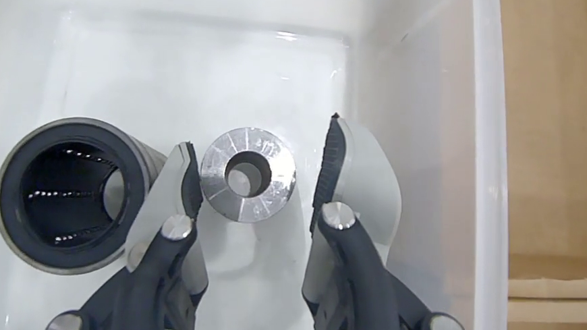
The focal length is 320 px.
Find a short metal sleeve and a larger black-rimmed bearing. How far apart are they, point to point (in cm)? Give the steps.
Short metal sleeve: at (272, 183), depth ≈ 12.8 cm
Larger black-rimmed bearing: at (64, 200), depth ≈ 12.5 cm
Offset in the image plane ≈ 8.2 cm
Depth offset = 12.8 - 12.5 = 0.3 cm
Total distance = √(offset in the image plane² + depth offset²) = √(8.2² + 0.3²) = 8.2 cm
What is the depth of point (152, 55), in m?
0.185
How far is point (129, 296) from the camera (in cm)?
7.0
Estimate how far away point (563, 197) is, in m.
0.191
